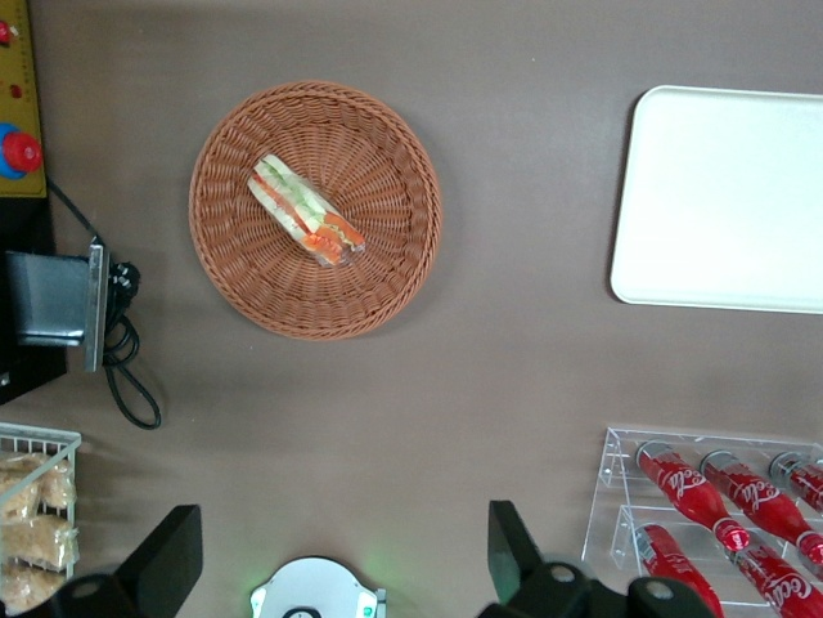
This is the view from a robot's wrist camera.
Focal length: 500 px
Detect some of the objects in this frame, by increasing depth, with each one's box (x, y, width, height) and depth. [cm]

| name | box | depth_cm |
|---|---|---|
| red cola bottle | [728, 534, 95, 84] | 48.3 |
| wrapped sandwich | [248, 154, 117, 111] | 55.3 |
| red cola bottle | [700, 451, 123, 114] | 57.9 |
| red cola bottle | [637, 442, 111, 109] | 58.3 |
| brown wicker basket | [189, 81, 253, 259] | 58.9 |
| red cola bottle | [635, 524, 89, 94] | 59.0 |
| white tray | [611, 86, 212, 227] | 62.3 |
| packaged bread | [1, 514, 77, 56] | 63.9 |
| packaged bread | [0, 452, 76, 57] | 64.0 |
| white wire basket | [0, 422, 81, 156] | 67.0 |
| clear plastic bin | [581, 427, 242, 191] | 69.7 |

